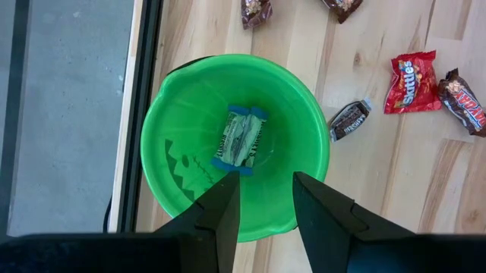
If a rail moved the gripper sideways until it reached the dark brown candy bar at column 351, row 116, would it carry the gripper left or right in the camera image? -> Right
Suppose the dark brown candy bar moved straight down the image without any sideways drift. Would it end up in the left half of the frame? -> No
